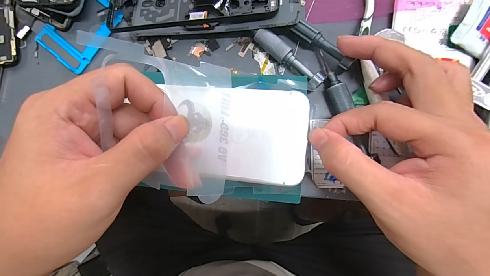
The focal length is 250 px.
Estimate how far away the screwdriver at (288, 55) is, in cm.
22.7
